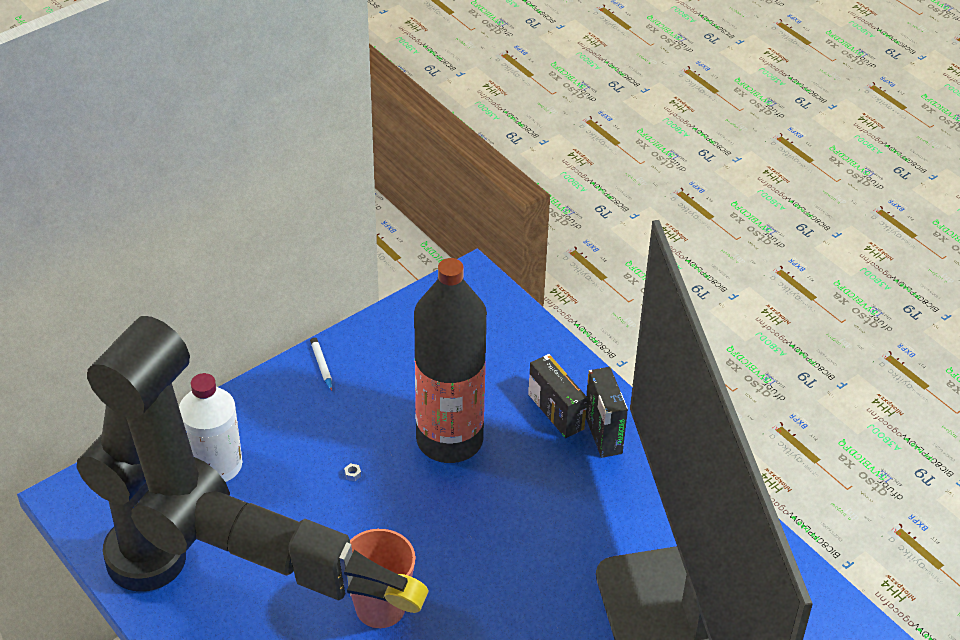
Operator: Which is nearer to us in this shot, pixel (390, 614) or pixel (506, 229)?
Robot: pixel (390, 614)
Operator: distance camera the box at (606, 412)
[meters]
Robot: around 2.17 m
Operator: what is distance of the bottle at (450, 367) to the camera
[meters]
Robot: around 2.09 m
Operator: Seen from the camera, which is farther off, pixel (744, 470) or pixel (206, 438)?
Robot: pixel (206, 438)
Operator: What is the depth value of pixel (104, 522) (meters)?
Robot: around 2.15 m
Operator: What is the distance between the camera and pixel (623, 406) (meters)?
Robot: around 2.18 m
Operator: I need the actual distance from the box at (606, 412) to the bottle at (450, 367), not the on-screen one. [meters]
Robot: around 0.22 m
Operator: So how far away from us is pixel (658, 561) in this picture (meters)?
Robot: around 2.11 m
